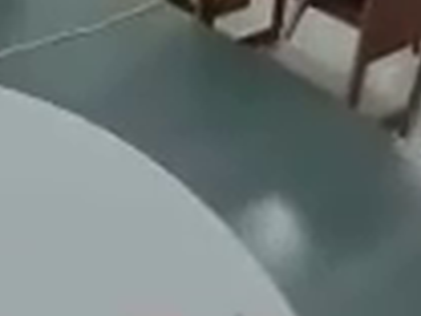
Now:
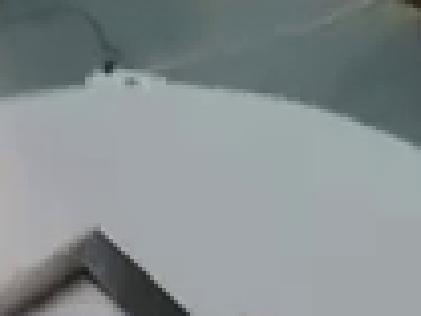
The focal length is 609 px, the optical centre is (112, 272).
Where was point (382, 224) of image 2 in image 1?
[13, 183]
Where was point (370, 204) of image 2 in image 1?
[5, 165]
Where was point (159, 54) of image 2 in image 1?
out of view
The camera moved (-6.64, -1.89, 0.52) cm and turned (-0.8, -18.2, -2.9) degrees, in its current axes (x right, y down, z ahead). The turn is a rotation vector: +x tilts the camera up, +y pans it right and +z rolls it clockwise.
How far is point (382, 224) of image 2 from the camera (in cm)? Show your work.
In image 1: (13, 183)
Lens distortion: too large to triangulate
Estimated depth ≈ 22.3 cm
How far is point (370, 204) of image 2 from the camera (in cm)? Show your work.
In image 1: (5, 165)
Lens distortion: too large to triangulate
Estimated depth ≈ 23.1 cm
